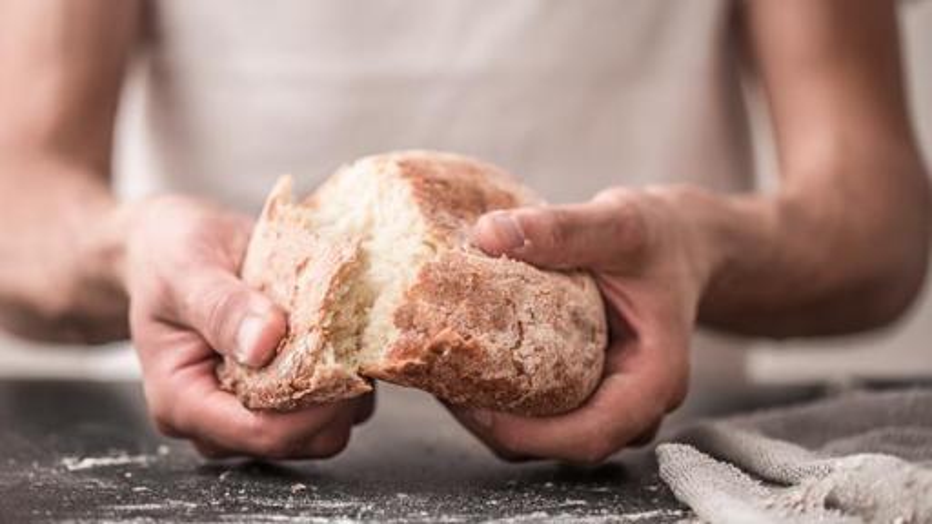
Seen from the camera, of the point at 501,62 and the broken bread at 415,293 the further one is the point at 501,62.
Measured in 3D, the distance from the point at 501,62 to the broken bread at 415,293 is 38.6 centimeters.
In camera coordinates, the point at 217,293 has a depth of 89.1 centimeters.
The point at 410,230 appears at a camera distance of 88.8 centimeters.
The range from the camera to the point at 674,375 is 91.6 centimeters.
